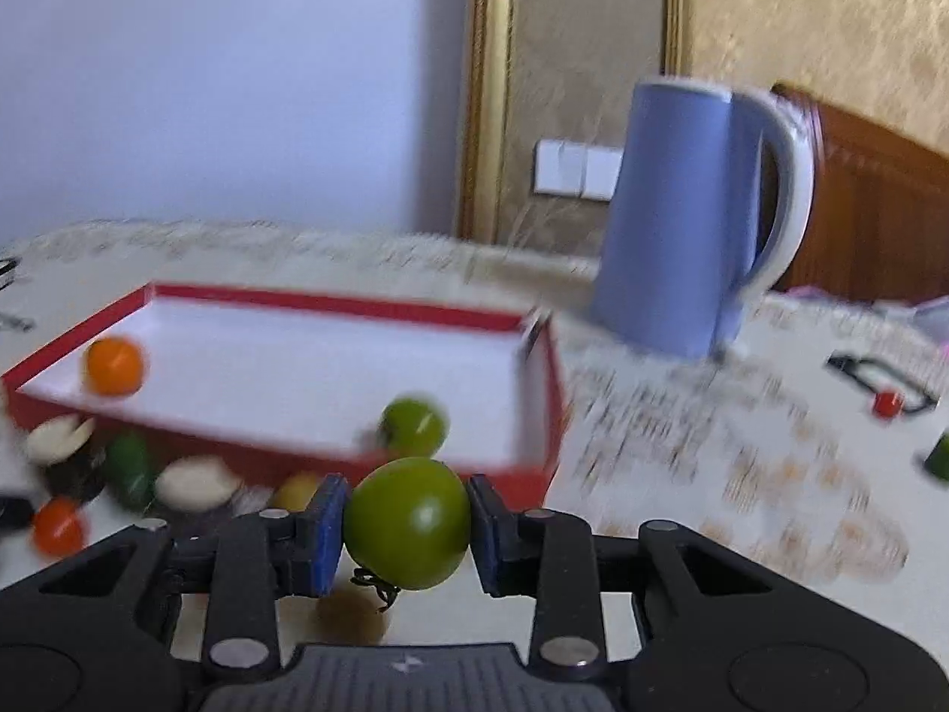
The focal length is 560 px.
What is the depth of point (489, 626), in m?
0.19
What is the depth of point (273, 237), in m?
0.71
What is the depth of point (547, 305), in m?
0.53
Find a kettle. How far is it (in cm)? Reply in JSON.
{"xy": [681, 271], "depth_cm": 41.1}
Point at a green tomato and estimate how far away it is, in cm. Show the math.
Location: (409, 511)
Opposite edges: (381, 578), (439, 462)
Size in pixels = sqrt((439 - 381)^2 + (578 - 462)^2) = 130 px
Real size: about 2.9 cm
Depth = focal length * real size / size in pixels = 560 * 2.9 / 130 = 12.5 cm
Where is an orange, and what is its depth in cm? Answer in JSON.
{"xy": [113, 359], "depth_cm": 31.0}
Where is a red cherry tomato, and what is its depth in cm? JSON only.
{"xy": [58, 528], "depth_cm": 19.3}
